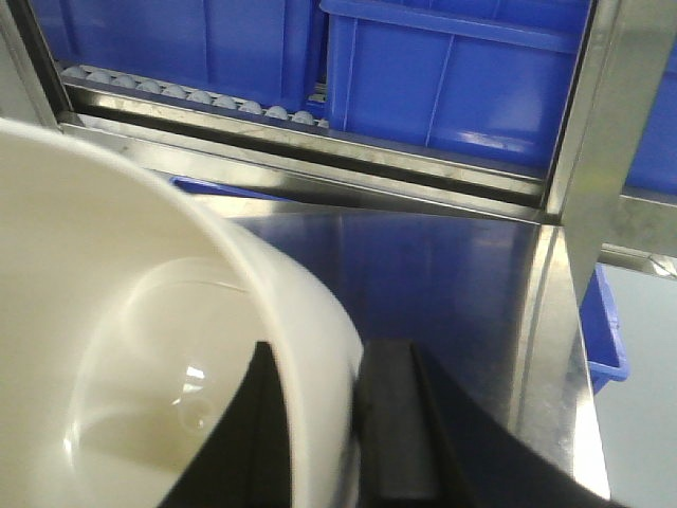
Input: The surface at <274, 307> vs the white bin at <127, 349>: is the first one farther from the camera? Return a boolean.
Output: false
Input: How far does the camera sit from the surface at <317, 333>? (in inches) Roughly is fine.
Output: About 4 inches from the camera.
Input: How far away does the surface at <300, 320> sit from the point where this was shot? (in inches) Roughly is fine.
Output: It's about 4 inches away.
